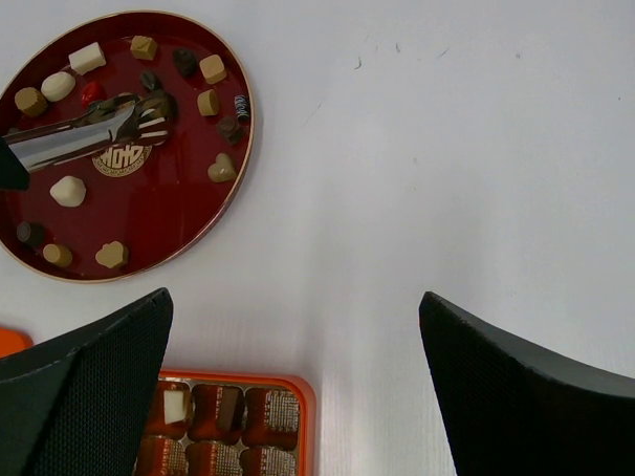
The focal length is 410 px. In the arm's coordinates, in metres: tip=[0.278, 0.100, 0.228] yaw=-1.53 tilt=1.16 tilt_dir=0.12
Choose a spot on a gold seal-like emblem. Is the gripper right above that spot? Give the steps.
Gold seal-like emblem: pixel (118, 161)
Where the gripper would land: (343, 340)
Gap right in the picture ≈ -0.230 m
Gap up in the picture ≈ 0.182 m
Picture right, in the arm's axes = (cos(yaw), sin(yaw)) = (cos(-1.53), sin(-1.53)) = (0.041, -0.999)
Picture up, in the arm's axes = (-sin(yaw), cos(yaw)) = (0.999, 0.041)
Move = gap right × picture right + gap up × picture up = -0.230 × (0.041, -0.999) + 0.182 × (0.999, 0.041) = (0.172, 0.237) m
Goal = tip + move = (0.278, 0.100) + (0.172, 0.237) = (0.450, 0.337) m
Length of the move = √(0.172² + 0.237²) = 0.293 m
Lined up (within 0.02 m)? 0.293 ≥ 0.02, so no
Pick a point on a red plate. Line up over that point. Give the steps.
Red plate: pixel (156, 209)
Where the gripper would land: (343, 340)
Gap right in the picture ≈ -0.182 m
Gap up in the picture ≈ 0.128 m
Picture right, in the arm's axes = (cos(yaw), sin(yaw)) = (cos(-1.53), sin(-1.53)) = (0.041, -0.999)
Picture up, in the arm's axes = (-sin(yaw), cos(yaw)) = (0.999, 0.041)
Move = gap right × picture right + gap up × picture up = -0.182 × (0.041, -0.999) + 0.128 × (0.999, 0.041) = (0.120, 0.187) m
Goal = tip + move = (0.278, 0.100) + (0.120, 0.187) = (0.398, 0.287) m
Length of the move = √(0.120² + 0.187²) = 0.222 m
Lined up before the move (within 0.02 m)? 0.222 ≥ 0.02, so no
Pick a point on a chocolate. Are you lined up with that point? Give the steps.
Chocolate: pixel (184, 58)
Where the gripper would land: (343, 340)
Gap right in the picture ≈ -0.159 m
Gap up in the picture ≈ 0.291 m
Picture right, in the arm's axes = (cos(yaw), sin(yaw)) = (cos(-1.53), sin(-1.53)) = (0.041, -0.999)
Picture up, in the arm's axes = (-sin(yaw), cos(yaw)) = (0.999, 0.041)
Move = gap right × picture right + gap up × picture up = -0.159 × (0.041, -0.999) + 0.291 × (0.999, 0.041) = (0.284, 0.171) m
Goal = tip + move = (0.278, 0.100) + (0.284, 0.171) = (0.562, 0.271) m
Length of the move = √(0.284² + 0.171²) = 0.332 m
Lined up (within 0.02 m)? 0.332 ≥ 0.02, so no
